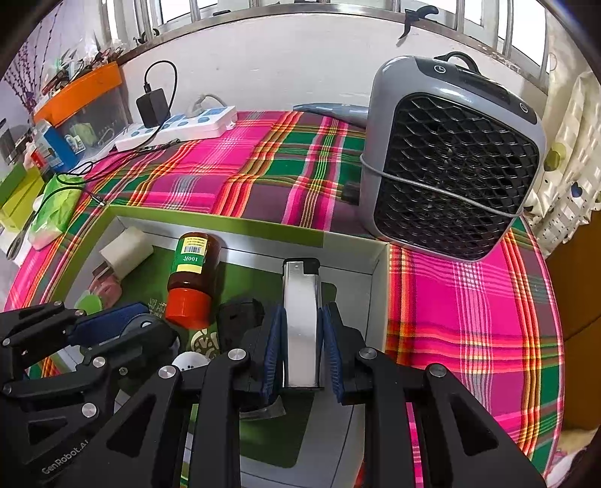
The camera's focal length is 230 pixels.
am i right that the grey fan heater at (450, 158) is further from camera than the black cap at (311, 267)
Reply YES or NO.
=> NO
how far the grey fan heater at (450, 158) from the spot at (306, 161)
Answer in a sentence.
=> The distance is about 0.168 metres.
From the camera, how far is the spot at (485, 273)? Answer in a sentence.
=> That's 0.147 metres.
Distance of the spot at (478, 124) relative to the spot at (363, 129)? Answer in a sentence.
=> The distance is about 0.245 metres.
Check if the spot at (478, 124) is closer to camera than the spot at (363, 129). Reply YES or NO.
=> YES
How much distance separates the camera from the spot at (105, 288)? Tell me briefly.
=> Estimated at 0.127 metres.
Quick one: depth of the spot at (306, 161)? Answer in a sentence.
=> The depth is 0.238 metres.
